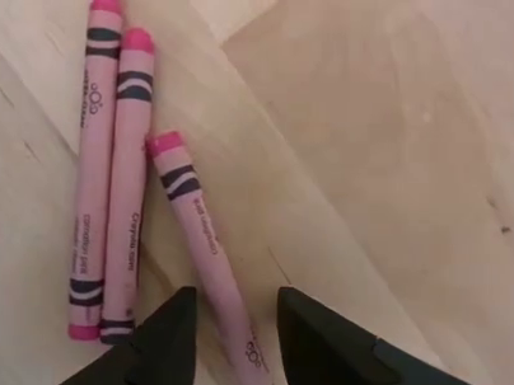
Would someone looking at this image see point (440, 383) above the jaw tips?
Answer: No.
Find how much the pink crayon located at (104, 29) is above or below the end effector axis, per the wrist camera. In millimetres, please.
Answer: That's 66 millimeters up, gripper frame.
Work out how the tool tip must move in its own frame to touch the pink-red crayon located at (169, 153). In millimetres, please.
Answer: 18 millimeters left, 39 millimeters up and 2 millimeters forward in the gripper frame.
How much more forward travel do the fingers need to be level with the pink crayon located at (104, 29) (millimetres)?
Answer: The pink crayon located at (104, 29) is 7 millimeters ahead.
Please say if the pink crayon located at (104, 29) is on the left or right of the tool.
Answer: Going by the photo, left.
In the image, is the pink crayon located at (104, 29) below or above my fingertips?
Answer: In the image, the pink crayon located at (104, 29) is above the fingertips.
